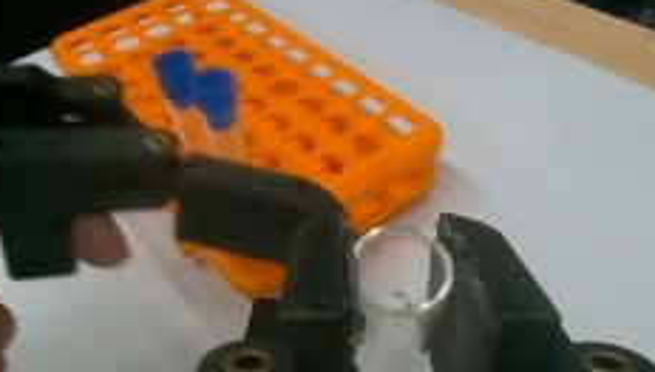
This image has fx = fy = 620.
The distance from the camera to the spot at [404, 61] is 437 mm.
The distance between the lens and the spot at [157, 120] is 335 mm.
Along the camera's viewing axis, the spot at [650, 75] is 432 mm out.
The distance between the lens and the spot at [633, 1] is 1619 mm.
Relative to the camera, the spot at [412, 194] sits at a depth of 319 mm.
